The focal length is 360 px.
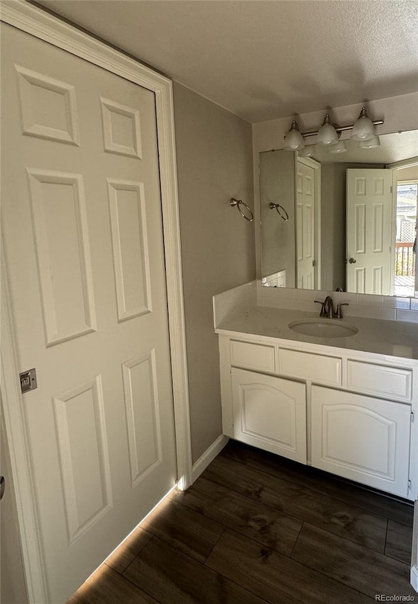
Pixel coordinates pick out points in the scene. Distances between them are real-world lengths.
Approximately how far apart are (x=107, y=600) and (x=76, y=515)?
0.38m

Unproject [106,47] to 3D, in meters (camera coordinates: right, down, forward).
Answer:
(-0.38, -0.94, 1.35)

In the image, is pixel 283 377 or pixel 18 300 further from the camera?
pixel 283 377

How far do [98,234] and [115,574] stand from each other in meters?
1.43

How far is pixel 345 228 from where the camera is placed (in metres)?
2.28

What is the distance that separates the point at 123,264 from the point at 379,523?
68.1 inches

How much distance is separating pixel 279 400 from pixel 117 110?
1646 millimetres

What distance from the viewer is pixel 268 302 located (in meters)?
2.62

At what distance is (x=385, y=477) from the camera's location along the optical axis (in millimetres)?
1812

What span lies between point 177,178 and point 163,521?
1702mm

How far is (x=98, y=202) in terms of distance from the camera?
1415mm

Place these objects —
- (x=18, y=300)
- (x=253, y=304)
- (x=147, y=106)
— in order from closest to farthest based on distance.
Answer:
(x=18, y=300) → (x=147, y=106) → (x=253, y=304)

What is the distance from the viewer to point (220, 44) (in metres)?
1.39

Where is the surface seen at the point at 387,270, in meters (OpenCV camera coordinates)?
(1.07, -0.19, 2.17)

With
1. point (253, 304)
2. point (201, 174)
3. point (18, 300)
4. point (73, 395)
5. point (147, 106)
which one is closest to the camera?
point (18, 300)

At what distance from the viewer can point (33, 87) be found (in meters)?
1.17

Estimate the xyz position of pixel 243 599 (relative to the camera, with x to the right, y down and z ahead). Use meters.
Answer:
(0.14, 1.18, 1.44)

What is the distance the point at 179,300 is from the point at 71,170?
794mm

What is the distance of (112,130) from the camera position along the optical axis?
1.45 metres

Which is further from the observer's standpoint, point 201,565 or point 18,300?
point 201,565

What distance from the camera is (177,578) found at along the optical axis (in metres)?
1.53

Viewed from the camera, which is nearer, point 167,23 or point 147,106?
point 167,23

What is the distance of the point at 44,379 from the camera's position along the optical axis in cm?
125
